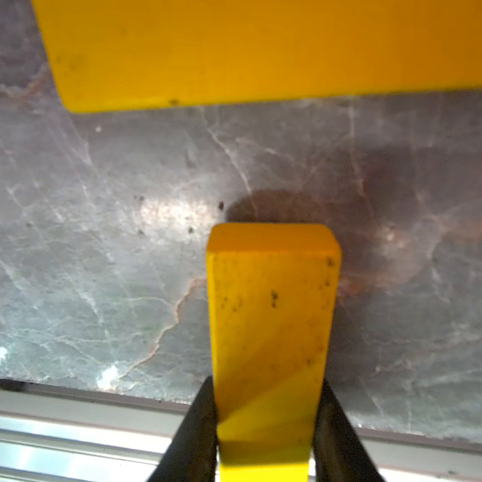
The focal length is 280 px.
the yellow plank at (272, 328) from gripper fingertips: 4cm.
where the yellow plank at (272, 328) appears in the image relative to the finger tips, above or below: Above.
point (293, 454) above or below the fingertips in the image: Below.
